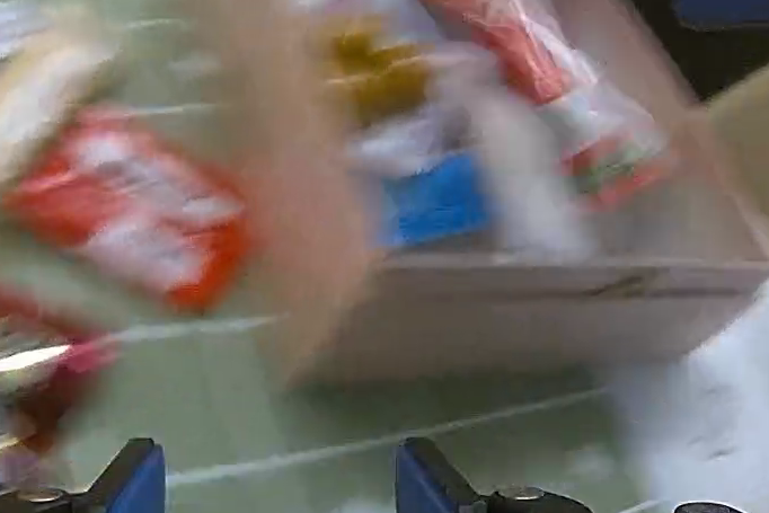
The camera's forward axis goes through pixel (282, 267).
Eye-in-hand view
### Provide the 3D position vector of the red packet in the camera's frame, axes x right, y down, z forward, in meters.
(-0.046, -0.011, 0.277)

